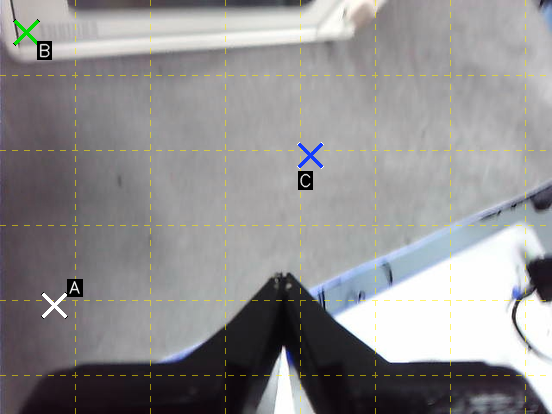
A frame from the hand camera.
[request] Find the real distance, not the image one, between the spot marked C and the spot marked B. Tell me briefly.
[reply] Around 27.3 centimeters.
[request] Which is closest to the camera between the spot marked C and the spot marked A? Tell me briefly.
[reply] I'd say the spot marked A.
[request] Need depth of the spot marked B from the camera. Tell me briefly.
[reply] The spot marked B sits about 28.0 centimeters away.
